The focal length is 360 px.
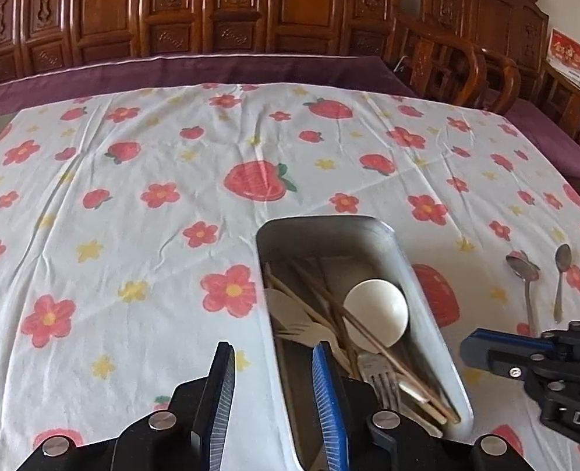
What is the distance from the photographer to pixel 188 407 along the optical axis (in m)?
0.09

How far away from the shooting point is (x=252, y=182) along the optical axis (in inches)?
16.43

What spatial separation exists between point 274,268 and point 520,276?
288 mm

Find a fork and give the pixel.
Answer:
[383,375]

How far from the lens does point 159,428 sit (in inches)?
2.79

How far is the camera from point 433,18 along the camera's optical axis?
1143 mm

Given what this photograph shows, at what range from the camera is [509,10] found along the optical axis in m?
1.11

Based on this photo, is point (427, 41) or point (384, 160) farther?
point (427, 41)

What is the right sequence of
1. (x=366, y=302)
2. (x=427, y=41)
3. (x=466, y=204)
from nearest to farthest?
(x=366, y=302) → (x=466, y=204) → (x=427, y=41)

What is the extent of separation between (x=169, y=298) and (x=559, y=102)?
171.4cm

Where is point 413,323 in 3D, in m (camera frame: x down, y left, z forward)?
(0.070, -0.101, 0.271)

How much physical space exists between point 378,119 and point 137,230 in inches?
17.24

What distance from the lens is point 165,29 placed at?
1.04 meters

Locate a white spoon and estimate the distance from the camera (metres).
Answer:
[377, 312], 0.280 metres

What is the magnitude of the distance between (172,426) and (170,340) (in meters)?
0.21

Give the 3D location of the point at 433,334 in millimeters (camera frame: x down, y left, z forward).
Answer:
(71, -106, 240)

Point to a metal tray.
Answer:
(412,321)

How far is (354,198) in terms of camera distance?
41.9 centimetres

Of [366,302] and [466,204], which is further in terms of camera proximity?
[466,204]

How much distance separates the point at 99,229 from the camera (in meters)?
0.34
